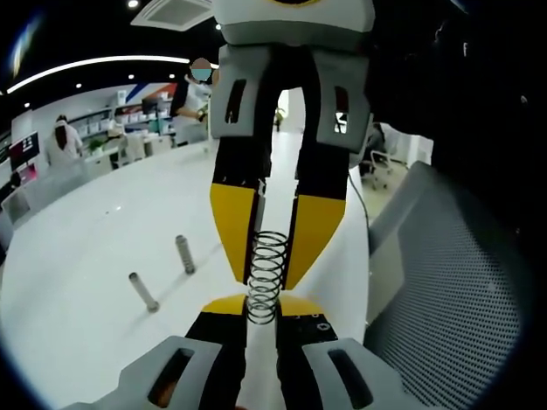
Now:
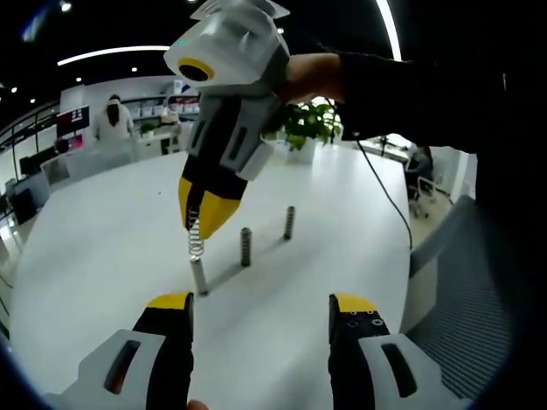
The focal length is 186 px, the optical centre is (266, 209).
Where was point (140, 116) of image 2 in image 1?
[87, 134]
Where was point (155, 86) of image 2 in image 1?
[100, 99]
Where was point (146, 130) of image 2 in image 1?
[95, 147]
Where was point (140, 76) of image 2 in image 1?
[85, 91]
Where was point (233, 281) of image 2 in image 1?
[180, 290]
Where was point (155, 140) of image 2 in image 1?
[104, 156]
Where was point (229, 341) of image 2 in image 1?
hidden
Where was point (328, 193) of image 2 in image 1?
[273, 181]
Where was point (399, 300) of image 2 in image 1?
[362, 280]
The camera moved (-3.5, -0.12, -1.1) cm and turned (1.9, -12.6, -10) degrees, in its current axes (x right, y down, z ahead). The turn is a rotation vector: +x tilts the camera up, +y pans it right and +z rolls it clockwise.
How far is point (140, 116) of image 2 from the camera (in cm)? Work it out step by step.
In image 1: (87, 134)
Lens distortion: too large to triangulate
Depth by eye ≈ 349.2 cm
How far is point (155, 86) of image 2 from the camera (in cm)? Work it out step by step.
In image 1: (100, 99)
Lens distortion: too large to triangulate
Depth by eye ≈ 337.9 cm
